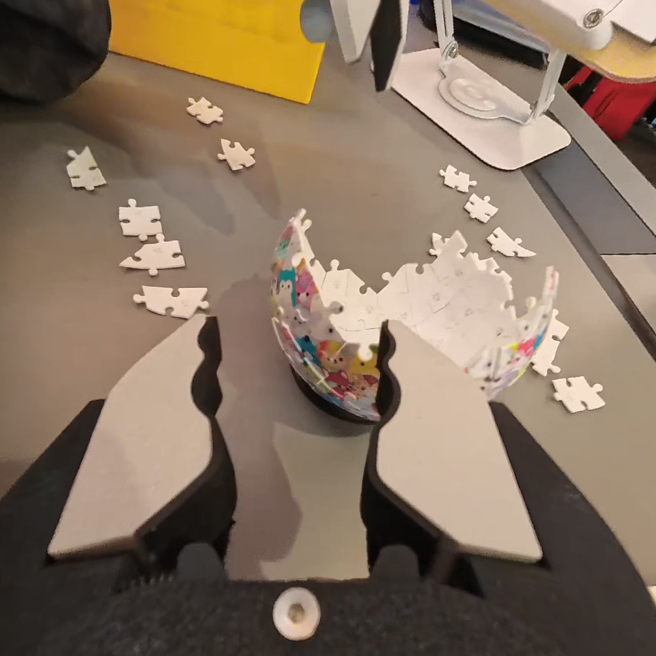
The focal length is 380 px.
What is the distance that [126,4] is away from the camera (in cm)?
34.1

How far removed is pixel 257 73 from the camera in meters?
0.385

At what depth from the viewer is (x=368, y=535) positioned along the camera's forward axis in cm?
18.9

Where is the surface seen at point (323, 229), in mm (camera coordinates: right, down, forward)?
(-7, -77, 313)

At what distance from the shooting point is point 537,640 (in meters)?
0.047

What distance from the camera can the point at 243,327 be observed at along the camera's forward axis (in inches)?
9.59

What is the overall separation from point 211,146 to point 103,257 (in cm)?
15.1

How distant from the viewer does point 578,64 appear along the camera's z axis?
1.091m

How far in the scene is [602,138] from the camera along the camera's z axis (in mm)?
533

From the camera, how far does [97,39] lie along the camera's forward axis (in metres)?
0.268

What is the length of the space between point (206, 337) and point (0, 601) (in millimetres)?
74

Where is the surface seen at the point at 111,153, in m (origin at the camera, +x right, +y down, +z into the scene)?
(-0.177, -0.139, 0.301)

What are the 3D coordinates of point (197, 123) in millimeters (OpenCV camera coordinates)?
(-123, -185, 351)

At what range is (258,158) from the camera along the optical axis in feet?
1.128
